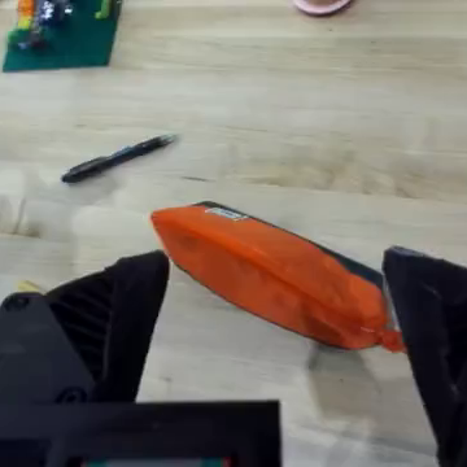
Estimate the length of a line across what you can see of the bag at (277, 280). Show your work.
Real span ≈ 8.3 cm
Edge pixels: (261, 318), (298, 235)
Span in the image = √((298 − 261)² + (318 − 235)²) = 91 px
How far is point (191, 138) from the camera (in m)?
0.539
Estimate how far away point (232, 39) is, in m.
0.565
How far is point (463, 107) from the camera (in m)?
0.474
